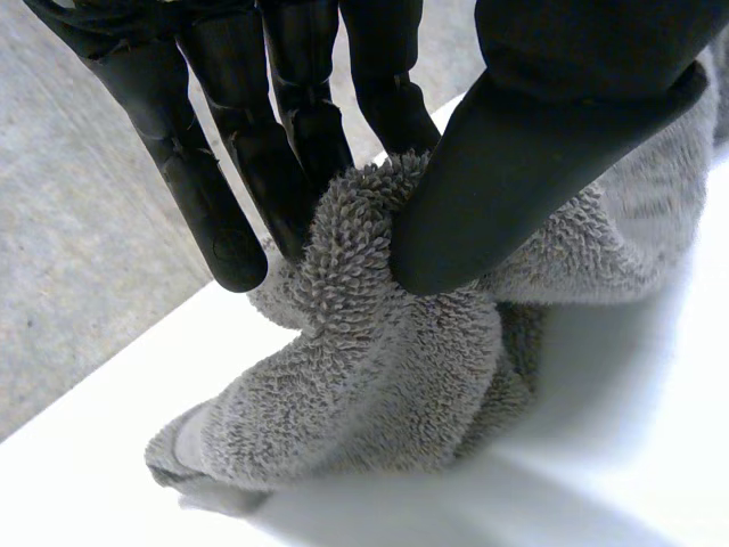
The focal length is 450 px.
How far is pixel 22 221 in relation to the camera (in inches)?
21.99

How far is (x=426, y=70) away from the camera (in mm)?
903

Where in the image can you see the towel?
(376, 377)

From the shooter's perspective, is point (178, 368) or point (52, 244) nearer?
point (178, 368)

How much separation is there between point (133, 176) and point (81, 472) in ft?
1.32

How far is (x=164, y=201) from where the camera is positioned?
649mm

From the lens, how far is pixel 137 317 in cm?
63.9

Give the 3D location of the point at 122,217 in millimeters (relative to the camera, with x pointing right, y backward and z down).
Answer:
(-340, -621, -84)

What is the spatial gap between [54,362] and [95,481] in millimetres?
302

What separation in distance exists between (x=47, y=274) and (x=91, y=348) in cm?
11.3

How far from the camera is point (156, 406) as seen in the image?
16.71 inches

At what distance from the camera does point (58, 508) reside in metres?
0.35

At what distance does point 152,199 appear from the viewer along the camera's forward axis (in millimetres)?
640

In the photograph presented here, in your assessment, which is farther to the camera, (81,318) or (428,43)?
(428,43)

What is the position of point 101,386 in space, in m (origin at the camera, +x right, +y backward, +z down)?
(-0.326, -0.549, 0.136)

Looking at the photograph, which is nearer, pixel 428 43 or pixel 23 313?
pixel 23 313

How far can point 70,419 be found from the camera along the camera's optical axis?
50.9 centimetres

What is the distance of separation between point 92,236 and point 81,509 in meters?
0.39
